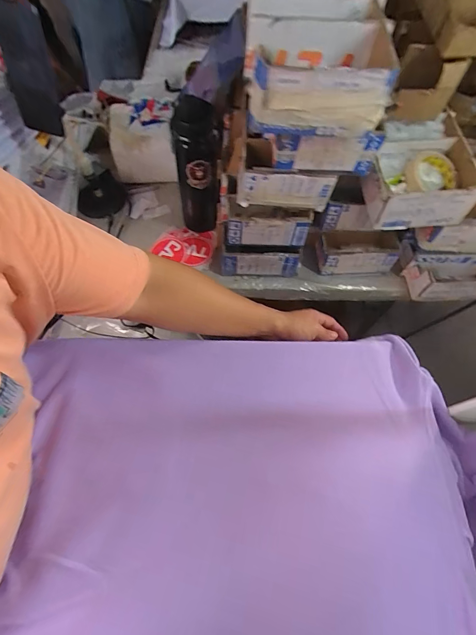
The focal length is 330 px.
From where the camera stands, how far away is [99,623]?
341mm

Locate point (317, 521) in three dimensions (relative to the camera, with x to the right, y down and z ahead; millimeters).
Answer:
(96, 245, 394)

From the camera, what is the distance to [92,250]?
0.331 m

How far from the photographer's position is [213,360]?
0.479m

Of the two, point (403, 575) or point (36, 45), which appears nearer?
point (403, 575)

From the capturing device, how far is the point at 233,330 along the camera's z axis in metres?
0.501

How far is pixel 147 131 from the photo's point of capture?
72.8 centimetres

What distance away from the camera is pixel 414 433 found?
0.437m

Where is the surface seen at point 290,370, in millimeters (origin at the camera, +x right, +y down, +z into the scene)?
(77, 77, 479)

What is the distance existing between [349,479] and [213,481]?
0.169 meters

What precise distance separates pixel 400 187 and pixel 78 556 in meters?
0.697

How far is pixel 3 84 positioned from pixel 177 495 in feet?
2.221

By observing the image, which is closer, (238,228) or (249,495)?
(249,495)

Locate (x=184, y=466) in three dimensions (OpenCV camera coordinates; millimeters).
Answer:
(-69, 191, 422)

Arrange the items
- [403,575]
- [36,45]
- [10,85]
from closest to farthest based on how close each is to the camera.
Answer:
[403,575] → [36,45] → [10,85]

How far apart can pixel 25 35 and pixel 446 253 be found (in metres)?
0.775

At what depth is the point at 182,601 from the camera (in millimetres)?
356

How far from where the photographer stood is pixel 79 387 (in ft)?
1.495

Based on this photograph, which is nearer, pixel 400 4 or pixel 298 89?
pixel 298 89

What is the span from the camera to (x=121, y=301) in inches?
14.26

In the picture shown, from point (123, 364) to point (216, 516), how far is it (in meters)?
0.233

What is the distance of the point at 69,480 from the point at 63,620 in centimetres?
13.3

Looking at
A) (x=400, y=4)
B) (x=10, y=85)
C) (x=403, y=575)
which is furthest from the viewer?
(x=400, y=4)
